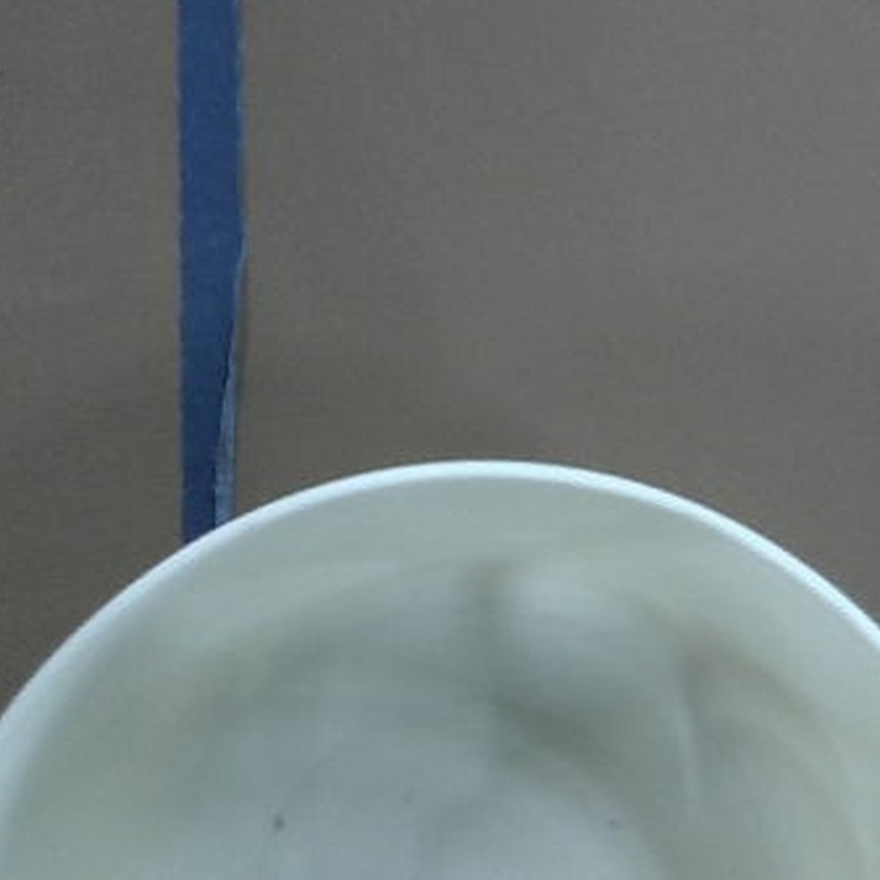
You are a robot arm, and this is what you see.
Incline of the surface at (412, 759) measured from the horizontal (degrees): 8
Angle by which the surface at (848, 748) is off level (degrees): 45
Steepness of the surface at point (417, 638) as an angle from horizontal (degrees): 29
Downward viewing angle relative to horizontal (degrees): 86
